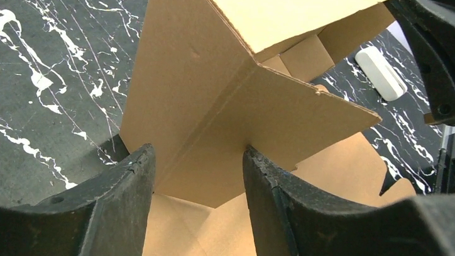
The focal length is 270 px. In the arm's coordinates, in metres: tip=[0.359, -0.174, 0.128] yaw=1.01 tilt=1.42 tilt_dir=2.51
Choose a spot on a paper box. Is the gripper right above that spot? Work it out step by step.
Paper box: pixel (249, 25)
Where the gripper would land: (198, 151)
Gap right in the picture ~ -0.010 m (as if seen from straight overhead; perspective puts the point's pixel right of the landing spot)
Gap up in the picture ~ 0.022 m
Picture right, in the arm's axes = (cos(yaw), sin(yaw)) = (cos(1.01), sin(1.01)) = (0.532, 0.847)
Picture up, in the arm's axes = (-sin(yaw), cos(yaw)) = (-0.847, 0.532)
Move = gap right * picture right + gap up * picture up = -0.010 * (0.532, 0.847) + 0.022 * (-0.847, 0.532) = (-0.024, 0.003) m
Goal = tip + move = (0.359, -0.174) + (-0.024, 0.003) = (0.335, -0.171) m
Length of the move = sqrt((-0.024)**2 + 0.003**2) = 0.024 m
Lined up (within 0.02 m)? 0.024 >= 0.02, so no
